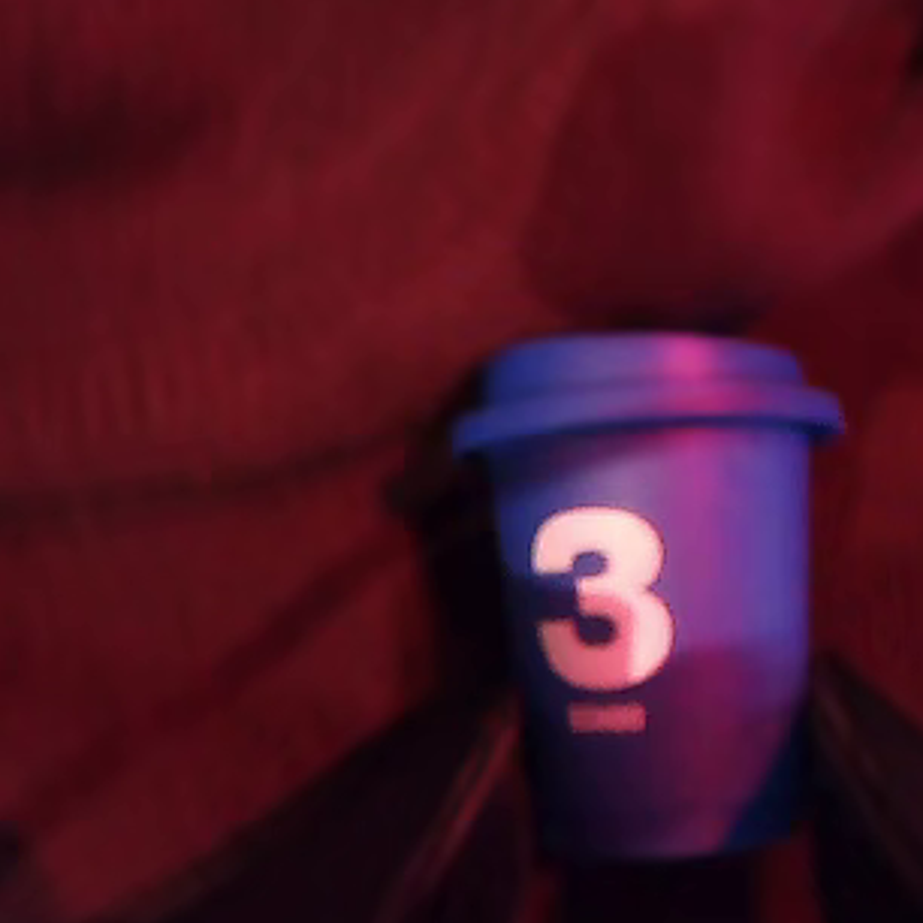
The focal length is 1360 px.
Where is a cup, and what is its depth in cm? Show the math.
Location: (647, 459)
Endpoints: (647, 336), (647, 858)
Apparent size = 858 - 336 = 522 px
Real size ≈ 4.2 cm
Distance = focal length × real size / apparent size = 1360 × 4.2 / 522 = 10.9 cm
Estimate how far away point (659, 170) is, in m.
0.12
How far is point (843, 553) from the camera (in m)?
0.15
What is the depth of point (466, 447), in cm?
11.5
